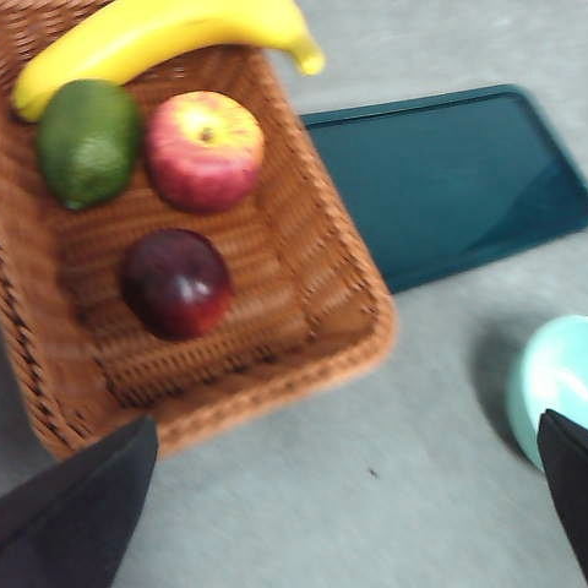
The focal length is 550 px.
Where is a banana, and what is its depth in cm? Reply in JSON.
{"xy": [132, 36], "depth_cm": 34.9}
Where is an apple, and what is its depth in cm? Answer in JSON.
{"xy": [206, 141], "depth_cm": 33.0}
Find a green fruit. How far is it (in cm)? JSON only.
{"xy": [88, 135], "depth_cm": 31.8}
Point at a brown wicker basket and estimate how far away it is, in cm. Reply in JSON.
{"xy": [309, 321], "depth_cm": 37.0}
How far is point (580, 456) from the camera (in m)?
0.101
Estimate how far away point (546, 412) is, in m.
0.121
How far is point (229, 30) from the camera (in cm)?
35.7
